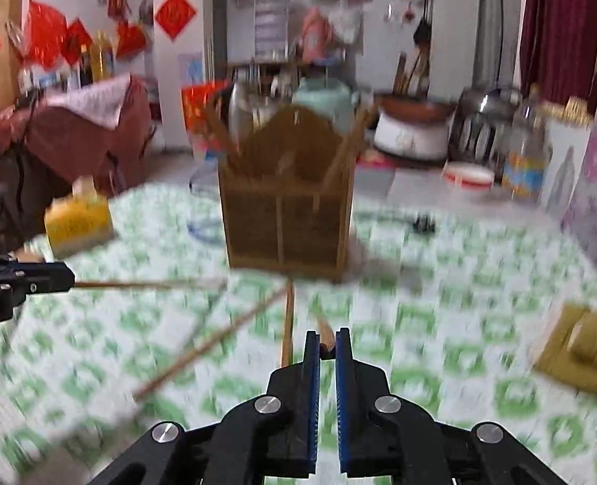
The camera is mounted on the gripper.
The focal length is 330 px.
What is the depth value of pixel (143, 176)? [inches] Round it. 88in
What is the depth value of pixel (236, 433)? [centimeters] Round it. 7cm
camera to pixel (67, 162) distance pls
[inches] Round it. 54in
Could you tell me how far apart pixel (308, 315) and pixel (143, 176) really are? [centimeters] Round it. 233cm
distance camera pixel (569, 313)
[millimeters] 235mm
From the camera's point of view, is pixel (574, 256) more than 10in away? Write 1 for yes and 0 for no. 1
